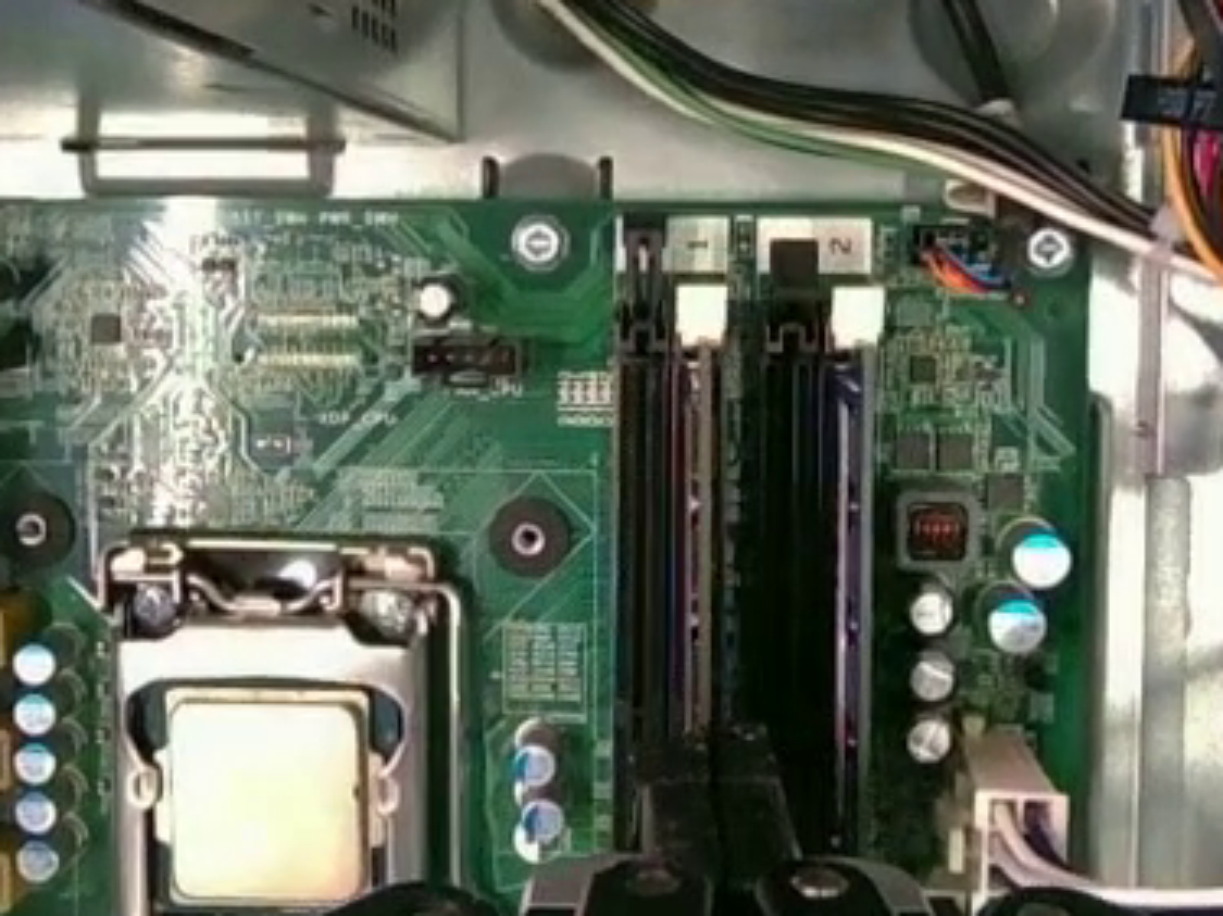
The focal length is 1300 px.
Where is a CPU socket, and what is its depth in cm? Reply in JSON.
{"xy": [288, 666], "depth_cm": 18.6}
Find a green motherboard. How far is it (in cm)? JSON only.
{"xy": [105, 585], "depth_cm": 18.9}
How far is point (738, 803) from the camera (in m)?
0.13
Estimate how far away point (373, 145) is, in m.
0.19
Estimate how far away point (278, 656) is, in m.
0.19
